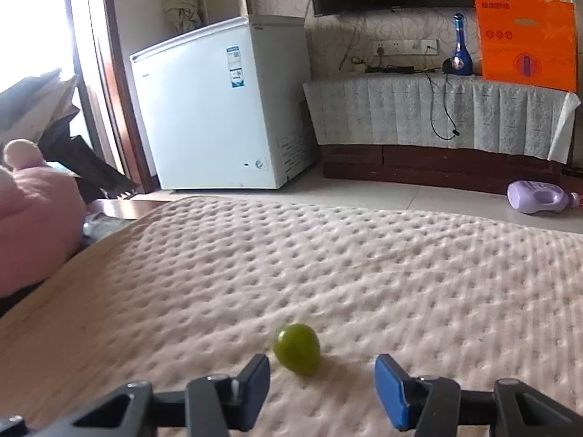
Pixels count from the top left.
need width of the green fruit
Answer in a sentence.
The real-world width of the green fruit is close to 1.1 in.
